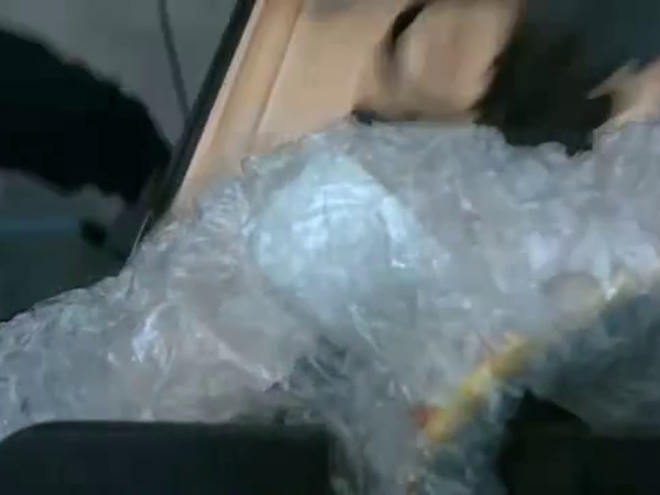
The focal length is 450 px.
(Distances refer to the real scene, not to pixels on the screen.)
Q1. What's the distance between pixel <237, 117> and pixel <296, 117>?
A1. 2.6 inches.

Q2. How far would I have to move to get from pixel <454, 433> to pixel <288, 107> in a straight line?
A2. 19.2 inches.

Q3. Which one is less deep in the scene, pixel <230, 41> or pixel <454, 433>?
A3. Pixel <454, 433>.

Q4. Estimate depth: pixel <249, 129>.
A4. 19.5 inches.

Q5. What is the depth value of pixel <288, 107>?
A5. 20.0 inches.

